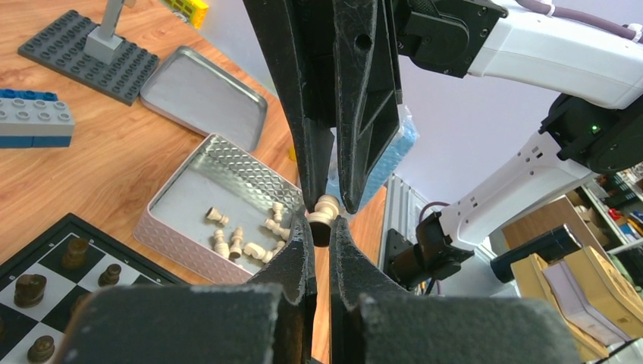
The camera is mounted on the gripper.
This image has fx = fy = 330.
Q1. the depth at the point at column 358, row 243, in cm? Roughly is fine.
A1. It's about 59 centimetres away.

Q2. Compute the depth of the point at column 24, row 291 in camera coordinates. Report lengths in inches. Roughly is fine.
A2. Close to 9 inches.

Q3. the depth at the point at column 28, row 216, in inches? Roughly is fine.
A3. Looks like 12 inches.

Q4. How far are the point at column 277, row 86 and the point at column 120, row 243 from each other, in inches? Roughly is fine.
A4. The distance is about 10 inches.

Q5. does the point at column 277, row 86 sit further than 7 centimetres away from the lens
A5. yes

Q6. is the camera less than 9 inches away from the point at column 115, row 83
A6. no

